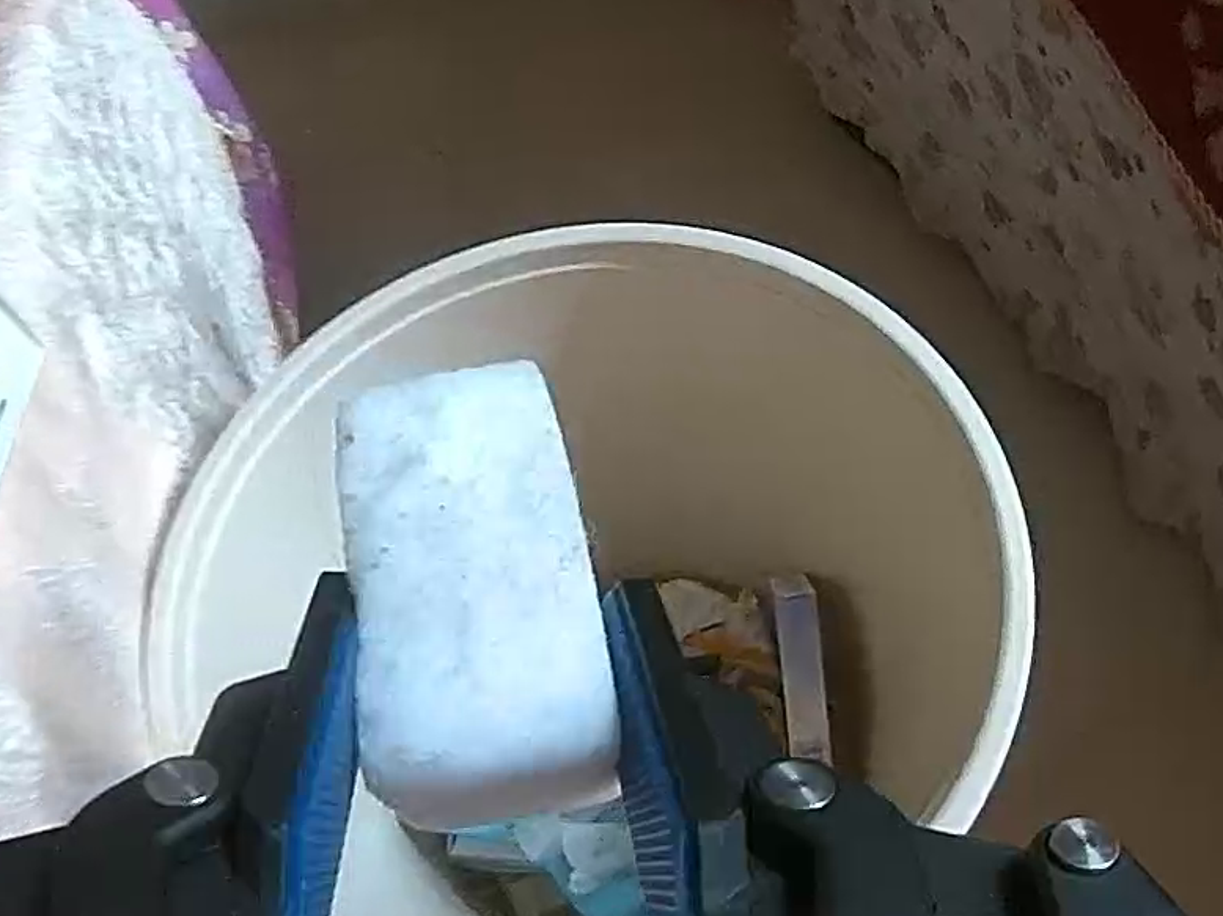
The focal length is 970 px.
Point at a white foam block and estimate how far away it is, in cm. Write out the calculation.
Position in the image: (478, 679)
Edges: (357, 615), (595, 578)
Size in the image = √((595 - 357)² + (615 - 578)²) = 241 px
True size ≈ 2.8 cm
Distance = focal length × true size / size in the image = 970 × 2.8 / 241 = 11.3 cm
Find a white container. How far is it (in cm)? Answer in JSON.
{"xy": [758, 417], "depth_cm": 36.3}
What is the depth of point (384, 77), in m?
1.148
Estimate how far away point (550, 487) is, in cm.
11.9
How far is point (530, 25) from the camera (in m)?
1.140
